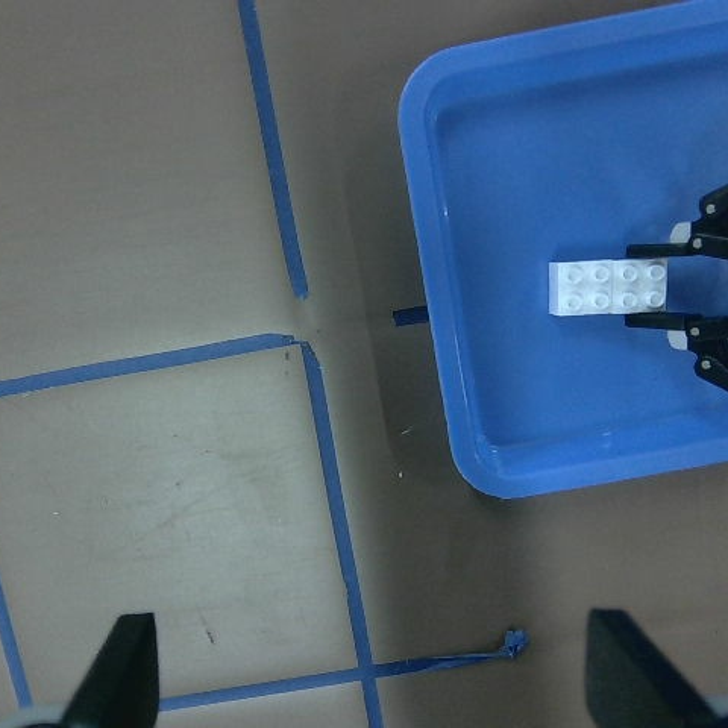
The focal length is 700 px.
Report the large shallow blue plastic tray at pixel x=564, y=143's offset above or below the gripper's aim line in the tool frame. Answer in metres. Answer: 0.161 up
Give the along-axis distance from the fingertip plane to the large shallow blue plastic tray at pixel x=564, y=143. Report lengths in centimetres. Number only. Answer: 28.5
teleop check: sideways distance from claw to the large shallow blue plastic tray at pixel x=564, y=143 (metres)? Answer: 0.132 to the right
